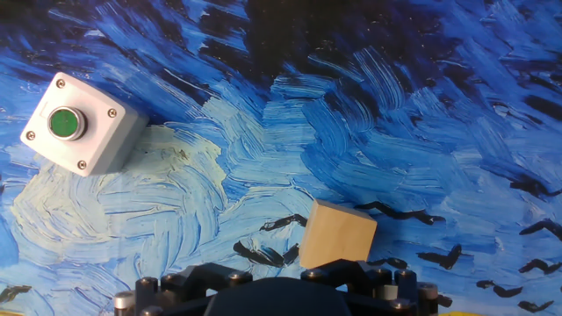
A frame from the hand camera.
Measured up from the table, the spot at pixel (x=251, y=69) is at 0 cm.
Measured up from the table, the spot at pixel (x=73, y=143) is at 7 cm.
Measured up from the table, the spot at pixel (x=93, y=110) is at 7 cm.
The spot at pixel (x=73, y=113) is 8 cm above the table.
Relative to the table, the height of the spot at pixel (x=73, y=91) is 7 cm.
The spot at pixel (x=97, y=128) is 7 cm above the table.
